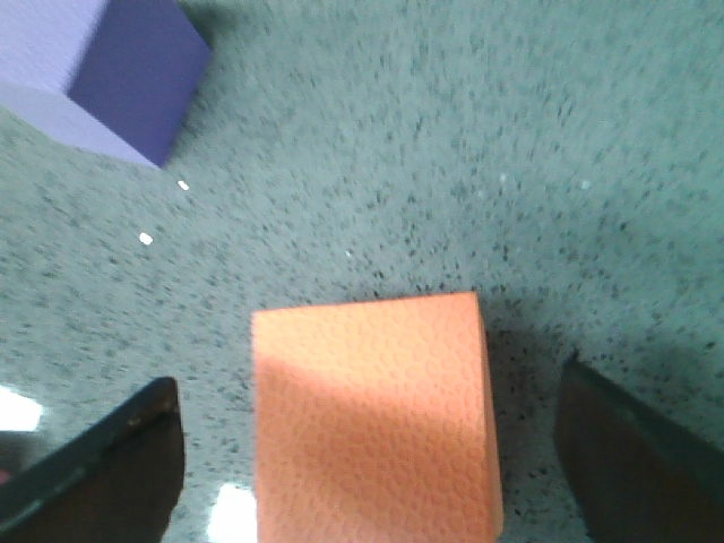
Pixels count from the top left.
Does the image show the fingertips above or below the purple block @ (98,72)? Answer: below
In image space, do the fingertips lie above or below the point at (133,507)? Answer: above
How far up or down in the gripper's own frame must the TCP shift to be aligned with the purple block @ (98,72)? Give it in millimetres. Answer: 63 mm up
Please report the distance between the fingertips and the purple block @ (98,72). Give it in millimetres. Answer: around 157 mm
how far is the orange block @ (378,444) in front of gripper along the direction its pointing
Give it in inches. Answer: around 0.3 in
